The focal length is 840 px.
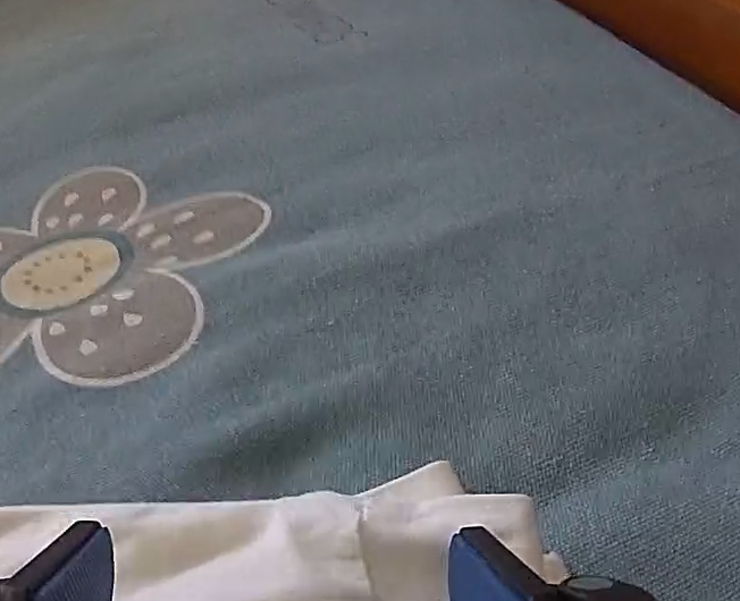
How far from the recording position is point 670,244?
0.28m

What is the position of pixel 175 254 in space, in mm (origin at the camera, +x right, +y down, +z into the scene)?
(-69, -17, 297)

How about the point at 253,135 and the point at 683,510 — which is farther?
the point at 253,135

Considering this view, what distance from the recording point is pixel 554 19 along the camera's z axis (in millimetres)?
444

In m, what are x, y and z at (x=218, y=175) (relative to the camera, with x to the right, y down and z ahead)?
(-0.061, -0.052, 0.340)

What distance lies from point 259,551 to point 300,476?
1.78 inches

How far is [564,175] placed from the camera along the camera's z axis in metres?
0.32

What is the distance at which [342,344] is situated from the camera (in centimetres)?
25.1

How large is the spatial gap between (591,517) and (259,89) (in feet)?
0.91

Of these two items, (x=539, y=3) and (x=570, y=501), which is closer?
(x=570, y=501)

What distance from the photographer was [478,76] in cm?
39.2

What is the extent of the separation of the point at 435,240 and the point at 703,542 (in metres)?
0.14

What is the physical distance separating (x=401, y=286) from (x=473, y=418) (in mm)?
61

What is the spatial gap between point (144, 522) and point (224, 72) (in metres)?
0.30

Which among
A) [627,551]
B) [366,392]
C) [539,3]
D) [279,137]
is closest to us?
[627,551]

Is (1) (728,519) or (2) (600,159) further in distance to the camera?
(2) (600,159)

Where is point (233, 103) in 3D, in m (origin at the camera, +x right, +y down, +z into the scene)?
(-0.064, -0.094, 0.391)

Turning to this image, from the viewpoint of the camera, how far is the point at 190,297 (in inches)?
10.84

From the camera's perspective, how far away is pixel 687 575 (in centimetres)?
18.0

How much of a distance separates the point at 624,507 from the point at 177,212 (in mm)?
202

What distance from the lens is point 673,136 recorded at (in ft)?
1.11

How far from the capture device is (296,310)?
26.6cm

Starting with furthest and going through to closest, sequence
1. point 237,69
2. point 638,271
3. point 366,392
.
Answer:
point 237,69, point 638,271, point 366,392
